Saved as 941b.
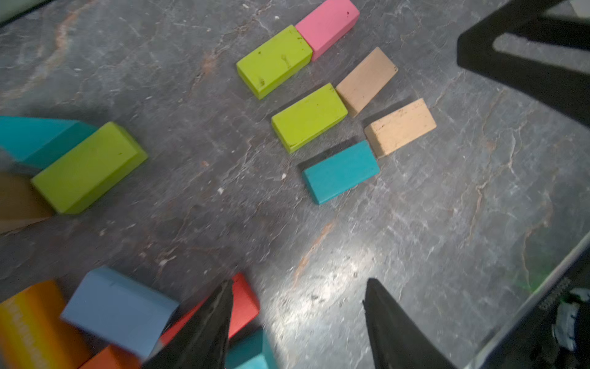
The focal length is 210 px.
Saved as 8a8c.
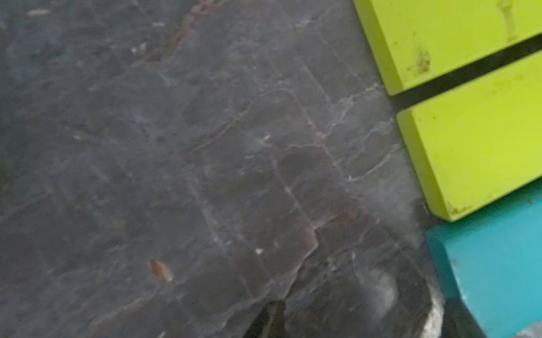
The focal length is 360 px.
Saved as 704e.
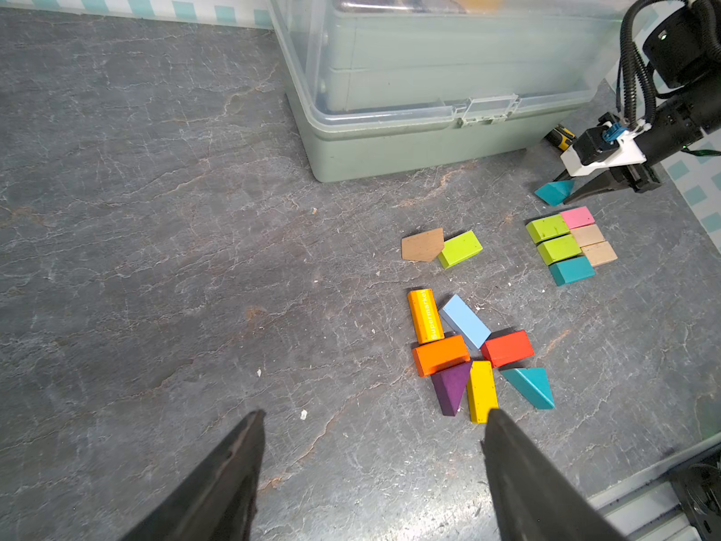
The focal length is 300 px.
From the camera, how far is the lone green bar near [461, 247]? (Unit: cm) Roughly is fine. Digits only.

39

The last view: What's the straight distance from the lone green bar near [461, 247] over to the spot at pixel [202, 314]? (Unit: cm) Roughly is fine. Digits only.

31

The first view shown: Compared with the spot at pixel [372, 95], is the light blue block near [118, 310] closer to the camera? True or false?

True.

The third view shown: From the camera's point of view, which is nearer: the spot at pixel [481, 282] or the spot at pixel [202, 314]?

spot at pixel [202, 314]

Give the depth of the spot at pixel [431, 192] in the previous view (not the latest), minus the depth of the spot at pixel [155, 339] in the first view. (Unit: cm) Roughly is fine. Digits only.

-4

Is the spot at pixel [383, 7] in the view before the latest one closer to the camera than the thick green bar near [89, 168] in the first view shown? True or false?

True.

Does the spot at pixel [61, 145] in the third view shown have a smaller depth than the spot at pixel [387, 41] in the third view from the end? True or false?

False.

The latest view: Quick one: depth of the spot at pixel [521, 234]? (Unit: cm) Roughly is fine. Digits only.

44

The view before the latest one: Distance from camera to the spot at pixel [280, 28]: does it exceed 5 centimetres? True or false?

True.

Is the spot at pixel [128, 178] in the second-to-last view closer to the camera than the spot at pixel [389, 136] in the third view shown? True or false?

True.

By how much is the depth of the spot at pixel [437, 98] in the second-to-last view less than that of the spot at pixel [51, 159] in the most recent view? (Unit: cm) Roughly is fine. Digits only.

27

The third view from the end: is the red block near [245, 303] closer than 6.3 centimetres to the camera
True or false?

False.

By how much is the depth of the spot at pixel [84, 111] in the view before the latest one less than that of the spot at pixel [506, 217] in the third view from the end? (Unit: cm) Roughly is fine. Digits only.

10

